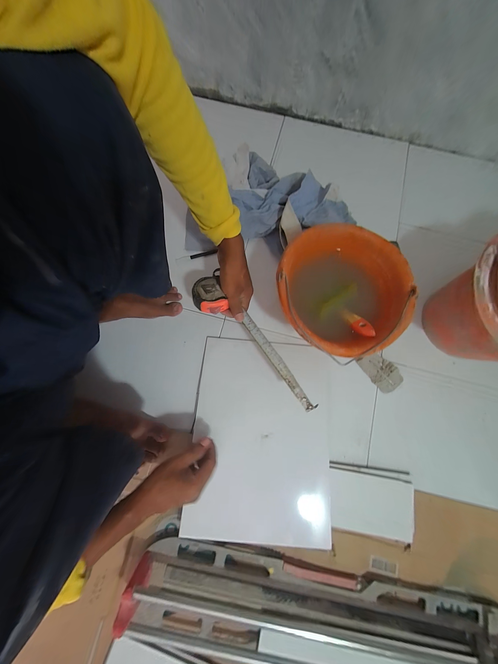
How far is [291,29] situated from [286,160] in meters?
0.29

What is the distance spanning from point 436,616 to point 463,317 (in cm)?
58.6

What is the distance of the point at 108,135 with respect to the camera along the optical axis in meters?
0.17

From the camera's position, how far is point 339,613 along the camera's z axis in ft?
1.33

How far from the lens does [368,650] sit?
1.183 ft

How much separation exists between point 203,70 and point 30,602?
1.08 metres

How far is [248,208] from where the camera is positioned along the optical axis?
57.3 cm

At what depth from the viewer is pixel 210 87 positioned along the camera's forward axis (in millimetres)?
673

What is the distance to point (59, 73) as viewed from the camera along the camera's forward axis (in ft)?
0.46

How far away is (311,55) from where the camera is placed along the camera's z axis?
0.58 meters

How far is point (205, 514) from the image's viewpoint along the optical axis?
44.8cm

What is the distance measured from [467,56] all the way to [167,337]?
92.9cm

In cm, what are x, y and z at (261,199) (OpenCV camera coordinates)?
(3.3, -35.6, 57.7)

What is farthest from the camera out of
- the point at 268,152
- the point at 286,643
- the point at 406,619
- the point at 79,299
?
the point at 268,152

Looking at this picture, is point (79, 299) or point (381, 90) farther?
point (381, 90)

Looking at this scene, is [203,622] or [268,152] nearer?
[203,622]

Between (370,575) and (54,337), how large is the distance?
0.69m

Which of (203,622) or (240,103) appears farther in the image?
(240,103)

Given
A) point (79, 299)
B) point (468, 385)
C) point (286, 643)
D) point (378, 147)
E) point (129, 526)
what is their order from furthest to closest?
point (378, 147) → point (468, 385) → point (286, 643) → point (129, 526) → point (79, 299)

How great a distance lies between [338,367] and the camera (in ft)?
1.72

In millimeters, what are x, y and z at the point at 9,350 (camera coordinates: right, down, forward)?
(-233, 18, 207)

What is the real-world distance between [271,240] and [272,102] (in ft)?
1.56

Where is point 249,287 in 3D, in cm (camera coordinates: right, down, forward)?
(0.0, -8.8, 42.3)
